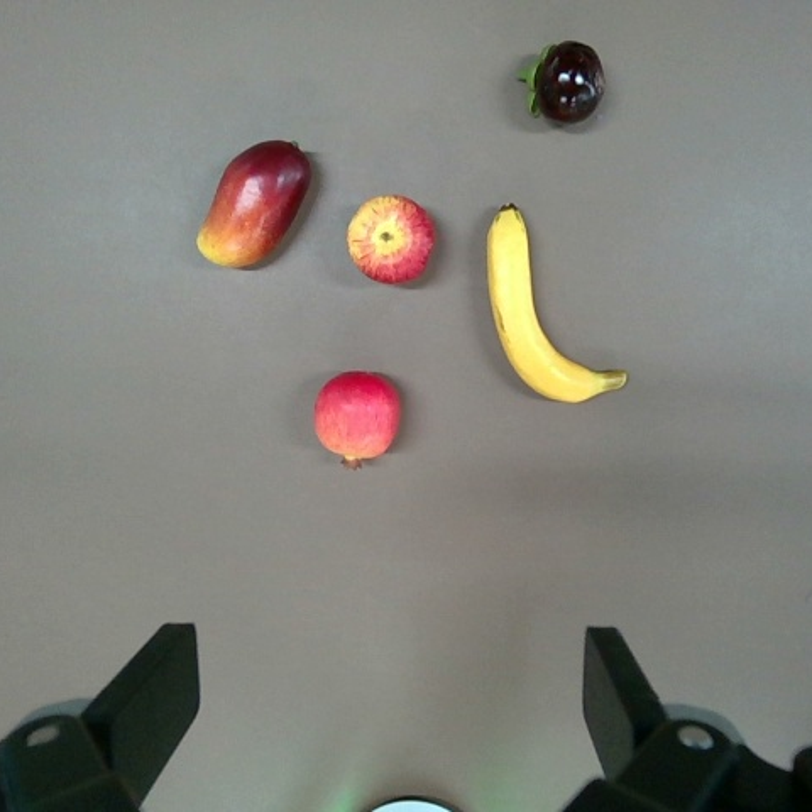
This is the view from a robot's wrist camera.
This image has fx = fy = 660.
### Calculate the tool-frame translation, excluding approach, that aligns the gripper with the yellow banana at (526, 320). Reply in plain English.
Shift 3.6 inches right and 4.2 inches up.

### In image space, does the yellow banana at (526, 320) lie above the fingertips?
Yes.

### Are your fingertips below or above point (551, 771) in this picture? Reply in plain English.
The fingertips appear above point (551, 771) in the picture.

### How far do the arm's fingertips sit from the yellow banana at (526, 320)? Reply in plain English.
The yellow banana at (526, 320) is 17.2 inches away.

